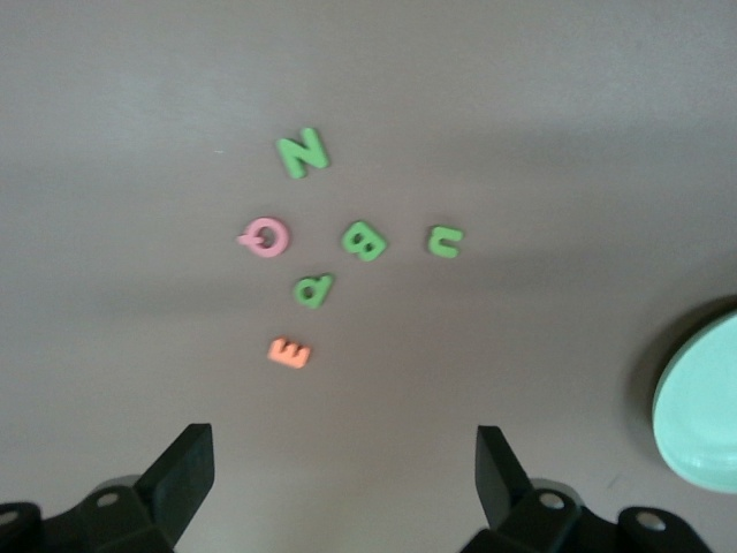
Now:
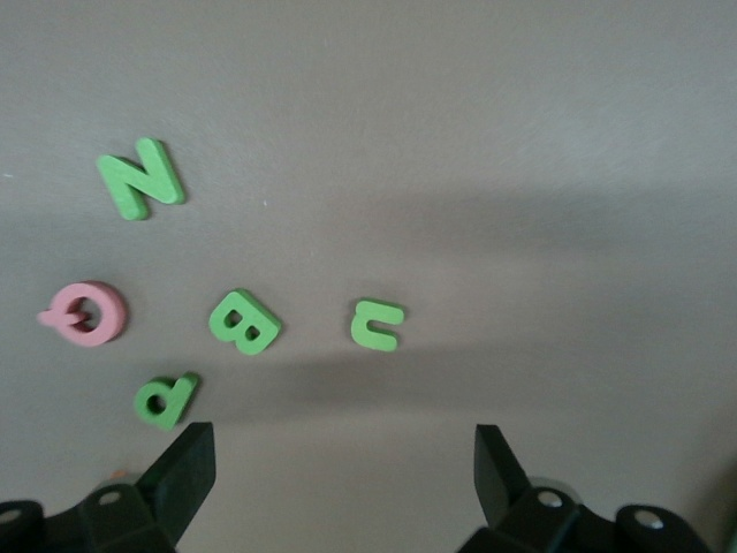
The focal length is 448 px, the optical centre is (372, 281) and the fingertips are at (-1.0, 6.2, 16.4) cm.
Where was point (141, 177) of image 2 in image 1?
[303, 152]
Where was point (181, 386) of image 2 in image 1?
[323, 281]
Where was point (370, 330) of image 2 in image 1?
[441, 245]
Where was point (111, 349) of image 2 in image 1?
[280, 259]
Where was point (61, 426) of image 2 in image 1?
[248, 307]
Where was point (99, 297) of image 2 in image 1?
[274, 227]
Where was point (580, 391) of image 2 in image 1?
[571, 282]
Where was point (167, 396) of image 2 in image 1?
[314, 287]
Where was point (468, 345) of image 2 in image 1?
[501, 253]
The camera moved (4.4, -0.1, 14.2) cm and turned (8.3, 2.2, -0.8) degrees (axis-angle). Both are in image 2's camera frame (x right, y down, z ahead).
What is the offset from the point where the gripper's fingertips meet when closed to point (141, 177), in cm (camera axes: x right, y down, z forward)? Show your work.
In image 1: (303, 152)
Lens distortion: small
Without the rotation = (303, 152) rotated by (-8.3, -2.2, 0.8) degrees = (289, 218)
Disparity in x = 289 - 141 = 148 px
Pixels from centre = 289 - 372 = -83 px
Depth = (focal length · move right - pixels from centre · move ahead) / disparity = (448 · 4.4 - (-83) · 14.2) / 148 = (1971.2 - (-1178.6)) / 148 = 3149.8 / 148 = 21.3 cm
Right of the camera = (x - centre x) · depth / focal length = (141 - 372) · 21.3 / 448 = -11.0 cm
Down from the camera = (y - centre y) · depth / focal length = (177 - 281) · 21.3 / 448 = -4.9 cm
From the fingertips = (right, down, depth) - fingertips = (-11.0, -4.9, 21.3) - (-1.0, 6.2, 16.4) = (-10.0, -11.1, 4.9) cm
Would the fingertips close on that exact spot? no
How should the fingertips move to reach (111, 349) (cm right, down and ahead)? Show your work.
In image 1: (280, 259)
Lens distortion: small
Without the rotation = (280, 259) rotated by (-8.3, -2.2, 0.8) degrees = (261, 323)
Disparity in x = 261 - 111 = 150 px
Pixels from centre = 261 - 372 = -111 px
Depth = (focal length · move right - pixels from centre · move ahead) / disparity = (448 · 4.4 - (-111) · 14.2) / 150 = (1971.2 - (-1576.2)) / 150 = 3547.4 / 150 = 23.6 cm
Right of the camera ≈ -13.9 cm
Down from the camera ≈ 3.7 cm
From the fingertips = (right, down, depth) - fingertips = (-13.9, 3.7, 23.6) - (-1.0, 6.2, 16.4) = (-12.9, -2.5, 7.2) cm
Would the fingertips close on that exact spot? no
